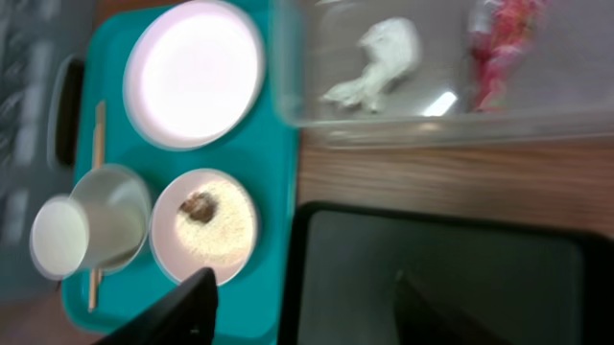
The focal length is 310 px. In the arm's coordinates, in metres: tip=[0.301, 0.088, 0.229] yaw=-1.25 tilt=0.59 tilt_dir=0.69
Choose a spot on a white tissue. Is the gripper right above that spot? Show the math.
White tissue: pixel (389, 42)
Spot straight below the gripper: (359, 230)
Offset right in the picture ≈ 0.033 m
Offset up in the picture ≈ 0.183 m
Picture right, in the arm's axes = (cos(yaw), sin(yaw)) = (cos(-1.25), sin(-1.25)) = (0.315, -0.949)
Picture up, in the arm's axes = (-sin(yaw), cos(yaw)) = (0.949, 0.315)
Move = offset right × picture right + offset up × picture up = 0.033 × (0.315, -0.949) + 0.183 × (0.949, 0.315) = (0.184, 0.026) m
Goal = tip + move = (0.301, 0.088) + (0.184, 0.026) = (0.485, 0.114) m
Distance to move = √(0.184² + 0.026²) = 0.186 m
Lined up (within 0.02 m)? 0.186 ≥ 0.02, so no
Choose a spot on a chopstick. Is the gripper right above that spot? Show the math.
Chopstick: pixel (101, 109)
Spot straight below the gripper: (359, 230)
Offset right in the picture ≈ -0.348 m
Offset up in the picture ≈ 0.156 m
Picture right, in the arm's axes = (cos(yaw), sin(yaw)) = (cos(-1.25), sin(-1.25)) = (0.315, -0.949)
Picture up, in the arm's axes = (-sin(yaw), cos(yaw)) = (0.949, 0.315)
Move = offset right × picture right + offset up × picture up = -0.348 × (0.315, -0.949) + 0.156 × (0.949, 0.315) = (0.038, 0.379) m
Goal = tip + move = (0.301, 0.088) + (0.038, 0.379) = (0.339, 0.467) m
Distance to move = √(0.038² + 0.379²) = 0.381 m
Lined up (within 0.02 m)? 0.381 ≥ 0.02, so no
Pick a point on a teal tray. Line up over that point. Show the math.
Teal tray: pixel (254, 153)
Spot straight below the gripper: (359, 230)
Offset right in the picture ≈ -0.119 m
Offset up in the picture ≈ 0.085 m
Picture right, in the arm's axes = (cos(yaw), sin(yaw)) = (cos(-1.25), sin(-1.25)) = (0.315, -0.949)
Picture up, in the arm's axes = (-sin(yaw), cos(yaw)) = (0.949, 0.315)
Move = offset right × picture right + offset up × picture up = -0.119 × (0.315, -0.949) + 0.085 × (0.949, 0.315) = (0.043, 0.140) m
Goal = tip + move = (0.301, 0.088) + (0.043, 0.140) = (0.344, 0.228) m
Distance to move = √(0.043² + 0.140²) = 0.146 m
Already lined up (within 0.02 m)? 0.146 ≥ 0.02, so no
